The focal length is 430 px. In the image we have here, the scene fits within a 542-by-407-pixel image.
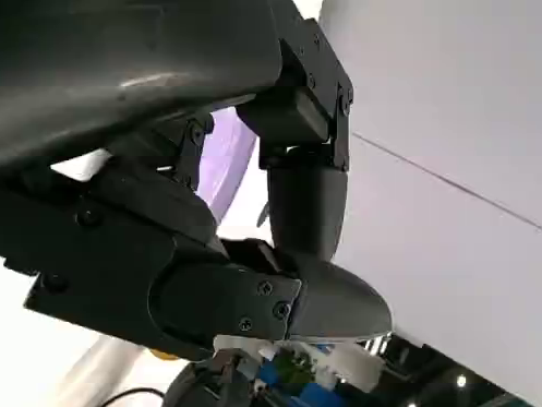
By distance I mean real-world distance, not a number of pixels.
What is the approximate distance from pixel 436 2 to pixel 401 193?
0.25m

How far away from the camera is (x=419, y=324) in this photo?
28.88 inches

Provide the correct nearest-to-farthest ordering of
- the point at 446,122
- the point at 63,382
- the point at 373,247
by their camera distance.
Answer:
the point at 63,382 → the point at 446,122 → the point at 373,247

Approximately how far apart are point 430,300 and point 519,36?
1.425 ft

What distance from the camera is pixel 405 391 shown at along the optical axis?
3.33m

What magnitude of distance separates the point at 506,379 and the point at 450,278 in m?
0.23

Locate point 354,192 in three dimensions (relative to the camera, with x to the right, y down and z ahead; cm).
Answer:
(12.1, -1.6, 61.8)

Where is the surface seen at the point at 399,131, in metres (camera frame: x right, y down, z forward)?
(0.154, -0.087, 0.508)

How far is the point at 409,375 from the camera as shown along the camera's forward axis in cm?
327.7

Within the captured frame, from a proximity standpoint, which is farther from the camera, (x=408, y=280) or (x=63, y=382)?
(x=408, y=280)

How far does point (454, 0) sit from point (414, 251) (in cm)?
35.9

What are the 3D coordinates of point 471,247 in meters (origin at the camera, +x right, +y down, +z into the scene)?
(0.266, 0.058, 0.560)

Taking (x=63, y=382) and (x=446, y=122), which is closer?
(x=63, y=382)

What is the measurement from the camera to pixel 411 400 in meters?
3.28

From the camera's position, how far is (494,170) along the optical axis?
0.47m

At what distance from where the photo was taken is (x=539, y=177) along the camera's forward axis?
446mm

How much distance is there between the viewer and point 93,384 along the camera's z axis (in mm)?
386

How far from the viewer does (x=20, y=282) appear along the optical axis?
237 millimetres

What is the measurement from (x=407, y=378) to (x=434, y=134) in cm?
324.9

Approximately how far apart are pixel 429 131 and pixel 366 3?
0.16 metres

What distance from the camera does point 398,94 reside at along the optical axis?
18.72 inches

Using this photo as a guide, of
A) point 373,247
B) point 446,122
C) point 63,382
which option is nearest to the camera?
point 63,382

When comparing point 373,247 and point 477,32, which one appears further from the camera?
point 373,247
